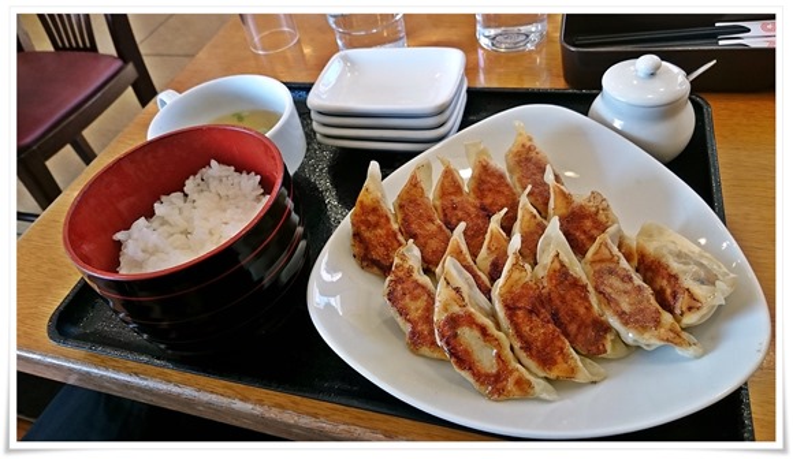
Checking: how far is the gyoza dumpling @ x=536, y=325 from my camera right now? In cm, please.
47.5 cm
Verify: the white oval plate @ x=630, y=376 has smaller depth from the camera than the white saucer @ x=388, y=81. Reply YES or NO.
YES
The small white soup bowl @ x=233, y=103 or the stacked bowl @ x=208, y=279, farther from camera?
The small white soup bowl
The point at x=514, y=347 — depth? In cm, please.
47.6 cm
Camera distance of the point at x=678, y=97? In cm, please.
54.9 cm
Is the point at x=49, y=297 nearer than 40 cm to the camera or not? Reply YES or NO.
NO
